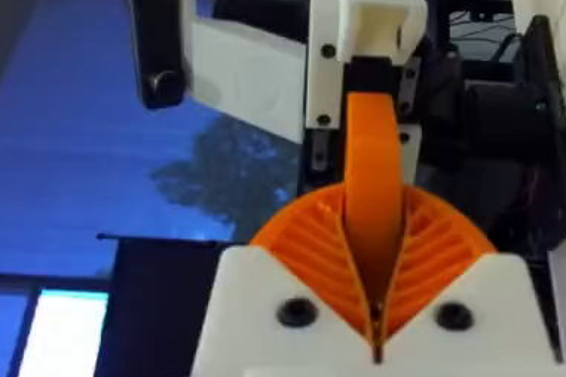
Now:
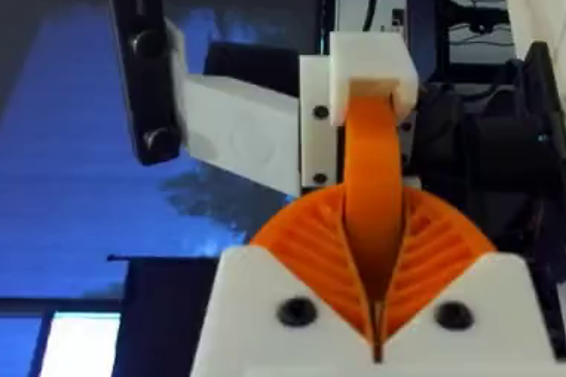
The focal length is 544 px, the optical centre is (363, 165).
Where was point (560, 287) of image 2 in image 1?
[551, 254]
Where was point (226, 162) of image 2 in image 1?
[230, 107]
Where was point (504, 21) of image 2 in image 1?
[504, 8]
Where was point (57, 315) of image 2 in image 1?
[44, 292]
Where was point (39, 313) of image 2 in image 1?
[26, 291]
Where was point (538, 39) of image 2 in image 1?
[539, 13]
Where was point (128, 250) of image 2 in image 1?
[118, 229]
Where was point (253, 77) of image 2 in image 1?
[259, 27]
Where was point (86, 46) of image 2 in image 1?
[84, 25]
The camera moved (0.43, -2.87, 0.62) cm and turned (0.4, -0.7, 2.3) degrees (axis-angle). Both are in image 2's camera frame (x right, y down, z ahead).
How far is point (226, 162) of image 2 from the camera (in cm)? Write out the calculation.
Same point in image 1: (230, 107)
Lens distortion: small
Without the rotation = (230, 107) rotated by (-0.4, 0.7, -2.3) degrees = (235, 116)
Parallax in y = 116 - 162 = -46 px
Pixels from centre = 116 - 165 = -49 px
Depth = (focal length × move down - pixels from centre × move ahead) / parallax = (544 × (-2.87) - (-49) × 0.62) / (-46) = (-1561.28 - (-30.38)) / (-46) = -1530.9 / (-46) = 33.3 cm
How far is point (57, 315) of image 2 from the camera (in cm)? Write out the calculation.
Same point in image 1: (44, 292)
Lens distortion: small
Without the rotation = (44, 292) rotated by (-0.4, 0.7, -2.3) degrees = (58, 308)
Parallax in y = 308 - 315 = -7 px, too small to triangulate
Depth by eye ≈ 227.6 cm
